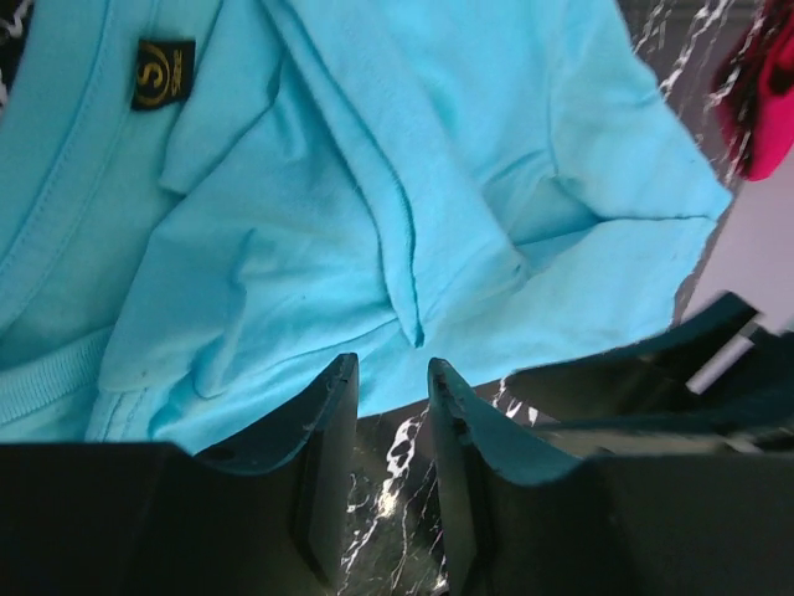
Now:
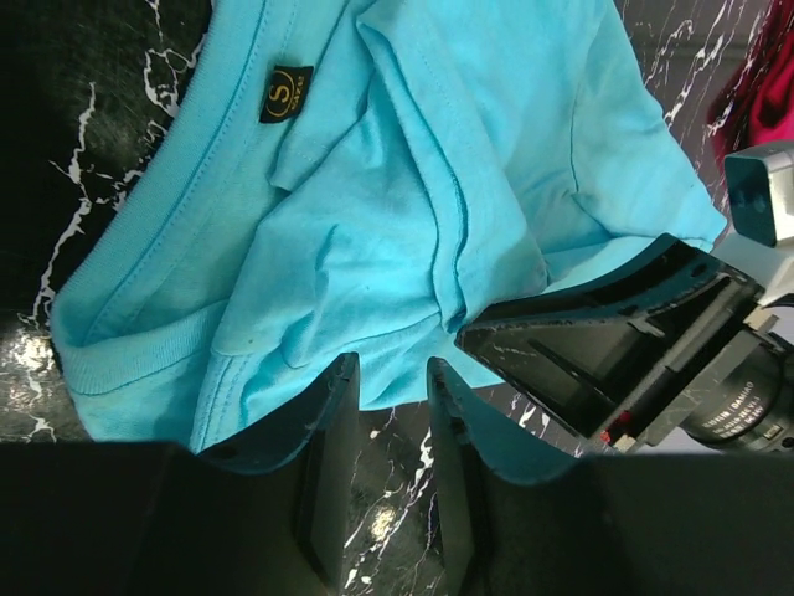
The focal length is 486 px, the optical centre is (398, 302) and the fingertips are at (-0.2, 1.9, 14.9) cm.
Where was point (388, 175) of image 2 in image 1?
[313, 169]
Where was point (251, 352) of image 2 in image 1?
[147, 384]
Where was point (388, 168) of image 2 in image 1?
[313, 160]
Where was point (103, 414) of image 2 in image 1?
out of view
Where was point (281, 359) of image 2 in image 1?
[190, 389]
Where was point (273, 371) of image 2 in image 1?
[182, 403]
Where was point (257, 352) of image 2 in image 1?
[157, 383]
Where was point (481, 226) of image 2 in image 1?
[431, 225]
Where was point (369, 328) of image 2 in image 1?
[306, 343]
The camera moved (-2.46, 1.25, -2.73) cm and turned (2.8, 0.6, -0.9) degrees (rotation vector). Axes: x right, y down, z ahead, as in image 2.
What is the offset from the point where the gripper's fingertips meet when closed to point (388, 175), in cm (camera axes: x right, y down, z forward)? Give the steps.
In image 1: (313, 169)
Lens distortion: small
Without the rotation = (313, 169) rotated by (-2.8, -0.6, 0.9) degrees = (311, 193)
Shift in x = 311 - 388 = -77 px
Pixels from centre = 311 - 398 = -87 px
Depth = (focal length * move right - pixels from centre * move ahead) / shift = (486 * (-2.46) - (-87) * (-2.73)) / (-77) = (-1195.56 - 237.51) / (-77) = -1433.07 / (-77) = 18.6 cm
Right of the camera = (x - centre x) * depth / focal length = (388 - 398) * 18.6 / 486 = -0.4 cm
Down from the camera = (y - centre y) * depth / focal length = (175 - 302) * 18.6 / 486 = -4.9 cm
From the fingertips = (right, down, depth) - fingertips = (-0.4, -4.9, 18.6) - (-0.2, 1.9, 14.9) = (-0.2, -6.8, 3.7) cm
Would the fingertips close on that exact spot? no
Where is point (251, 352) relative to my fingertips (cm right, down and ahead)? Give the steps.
In image 1: (147, 384)
Lens distortion: small
Without the rotation = (147, 384) rotated by (-2.8, -0.6, 0.9) degrees = (137, 405)
Shift in x = 137 - 251 = -114 px
Pixels from centre = 137 - 398 = -261 px
Depth = (focal length * move right - pixels from centre * move ahead) / shift = (486 * (-2.46) - (-261) * (-2.73)) / (-114) = (-1195.56 - 712.53) / (-114) = -1908.09 / (-114) = 16.7 cm
Right of the camera = (x - centre x) * depth / focal length = (251 - 398) * 16.7 / 486 = -5.1 cm
Down from the camera = (y - centre y) * depth / focal length = (352 - 302) * 16.7 / 486 = 1.7 cm
From the fingertips = (right, down, depth) - fingertips = (-5.1, 1.7, 16.7) - (-0.2, 1.9, 14.9) = (-4.9, -0.2, 1.8) cm
Would the fingertips close on that exact spot? maybe
